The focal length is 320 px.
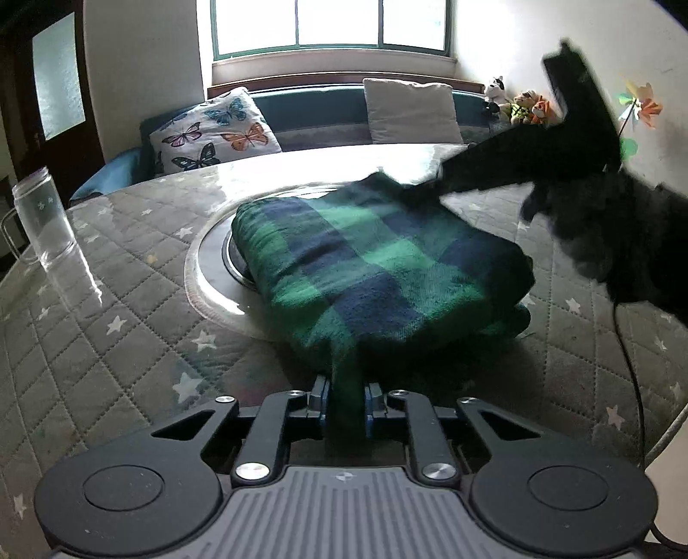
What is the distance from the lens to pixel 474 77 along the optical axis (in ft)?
6.720

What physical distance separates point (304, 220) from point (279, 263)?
0.048 meters

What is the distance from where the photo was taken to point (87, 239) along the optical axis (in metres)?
0.378

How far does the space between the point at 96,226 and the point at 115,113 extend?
177.9 centimetres

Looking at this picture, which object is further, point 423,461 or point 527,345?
point 527,345

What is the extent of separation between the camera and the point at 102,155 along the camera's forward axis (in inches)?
58.83

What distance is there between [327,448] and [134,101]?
223.6cm

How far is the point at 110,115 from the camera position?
1347 millimetres

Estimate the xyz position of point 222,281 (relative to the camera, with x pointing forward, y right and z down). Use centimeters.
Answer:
(29.7, -12.5, -1.9)

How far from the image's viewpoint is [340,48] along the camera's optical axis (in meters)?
1.988

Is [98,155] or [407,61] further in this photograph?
[407,61]

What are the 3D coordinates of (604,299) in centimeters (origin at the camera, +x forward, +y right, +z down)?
(27.6, 28.6, -0.3)

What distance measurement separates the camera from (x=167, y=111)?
1.502m

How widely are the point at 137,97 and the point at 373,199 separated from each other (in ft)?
6.851

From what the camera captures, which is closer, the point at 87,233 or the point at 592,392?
the point at 592,392

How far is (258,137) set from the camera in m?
1.467

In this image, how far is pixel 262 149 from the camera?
147.9 centimetres
